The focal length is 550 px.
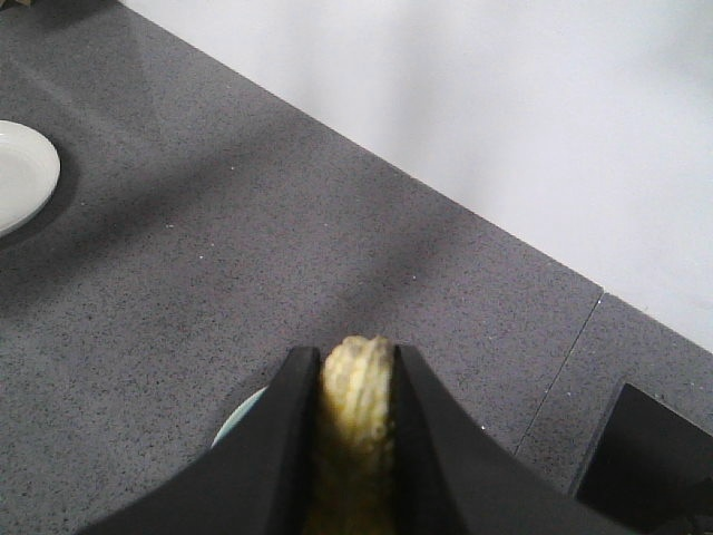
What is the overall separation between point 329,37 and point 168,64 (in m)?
0.274

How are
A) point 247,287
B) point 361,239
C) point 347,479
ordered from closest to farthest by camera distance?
point 347,479 < point 247,287 < point 361,239

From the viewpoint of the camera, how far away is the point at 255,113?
767 mm

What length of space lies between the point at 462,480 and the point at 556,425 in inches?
20.55

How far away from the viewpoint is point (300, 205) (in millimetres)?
672

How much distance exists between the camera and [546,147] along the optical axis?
1.938 feet

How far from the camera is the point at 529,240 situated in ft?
2.233

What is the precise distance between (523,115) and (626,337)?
0.271 meters

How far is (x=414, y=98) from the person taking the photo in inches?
25.83

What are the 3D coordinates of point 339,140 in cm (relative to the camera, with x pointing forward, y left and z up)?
(75.7, 3.1, 15.1)

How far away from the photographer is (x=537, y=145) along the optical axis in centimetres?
59.6

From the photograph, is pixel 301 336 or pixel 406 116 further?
pixel 406 116

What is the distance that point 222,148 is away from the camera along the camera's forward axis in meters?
0.713

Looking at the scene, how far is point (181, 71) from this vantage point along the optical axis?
2.624ft

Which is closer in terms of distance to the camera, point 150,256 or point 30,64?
point 150,256

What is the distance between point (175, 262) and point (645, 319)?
20.86 inches

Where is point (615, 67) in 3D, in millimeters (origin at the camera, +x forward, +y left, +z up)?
(501, -227, 165)
